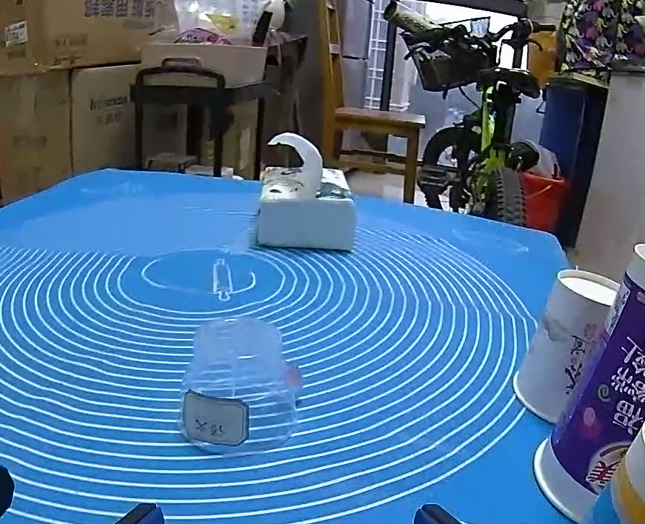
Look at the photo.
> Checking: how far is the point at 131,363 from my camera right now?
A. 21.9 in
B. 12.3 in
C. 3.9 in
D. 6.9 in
B. 12.3 in
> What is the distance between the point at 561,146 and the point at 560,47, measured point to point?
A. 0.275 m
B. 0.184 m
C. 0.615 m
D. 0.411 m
D. 0.411 m
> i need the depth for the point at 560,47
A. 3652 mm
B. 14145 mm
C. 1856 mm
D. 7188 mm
C. 1856 mm
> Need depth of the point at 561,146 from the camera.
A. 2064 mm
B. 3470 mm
A. 2064 mm
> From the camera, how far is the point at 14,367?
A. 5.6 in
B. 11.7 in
B. 11.7 in
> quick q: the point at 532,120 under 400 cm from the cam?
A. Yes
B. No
A. Yes
